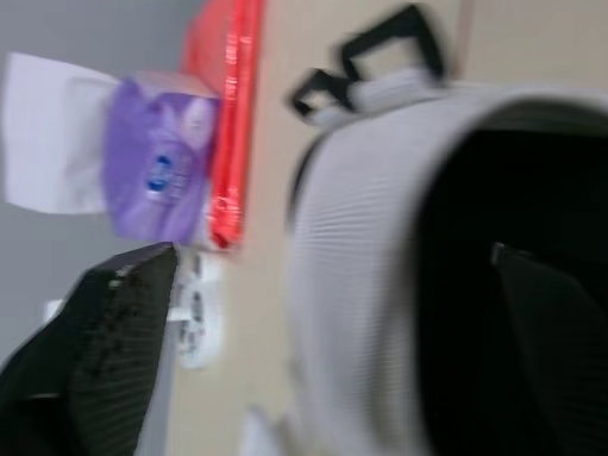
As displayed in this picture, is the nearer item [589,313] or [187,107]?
[589,313]

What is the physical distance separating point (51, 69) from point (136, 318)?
332 mm

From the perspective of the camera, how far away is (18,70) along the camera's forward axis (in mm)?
338

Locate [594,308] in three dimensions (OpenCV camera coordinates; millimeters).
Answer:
(43, 12, 70)

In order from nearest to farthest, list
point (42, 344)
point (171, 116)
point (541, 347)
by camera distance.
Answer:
point (42, 344)
point (541, 347)
point (171, 116)

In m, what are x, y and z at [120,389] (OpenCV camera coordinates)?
(-0.028, 0.024, 0.070)

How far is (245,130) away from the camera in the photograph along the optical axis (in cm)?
33.0

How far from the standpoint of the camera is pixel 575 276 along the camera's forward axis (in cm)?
7.5

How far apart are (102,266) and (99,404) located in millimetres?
23

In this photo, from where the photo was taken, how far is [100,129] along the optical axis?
35.8 cm

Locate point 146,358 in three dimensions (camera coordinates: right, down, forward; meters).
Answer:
(-0.027, 0.023, 0.081)

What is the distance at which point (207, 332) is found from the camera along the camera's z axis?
0.37m

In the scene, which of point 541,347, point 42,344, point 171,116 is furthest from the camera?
point 171,116

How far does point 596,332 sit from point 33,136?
382mm

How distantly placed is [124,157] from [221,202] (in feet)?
0.28

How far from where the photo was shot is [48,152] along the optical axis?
35.0 centimetres

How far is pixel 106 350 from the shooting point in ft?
0.21

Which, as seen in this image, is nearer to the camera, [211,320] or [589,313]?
[589,313]

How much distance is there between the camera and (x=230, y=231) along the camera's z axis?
0.33m

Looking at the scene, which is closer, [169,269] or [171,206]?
[169,269]

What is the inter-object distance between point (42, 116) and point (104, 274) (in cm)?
33.0

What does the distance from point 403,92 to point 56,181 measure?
1.063 feet

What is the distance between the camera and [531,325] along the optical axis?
3.42 inches
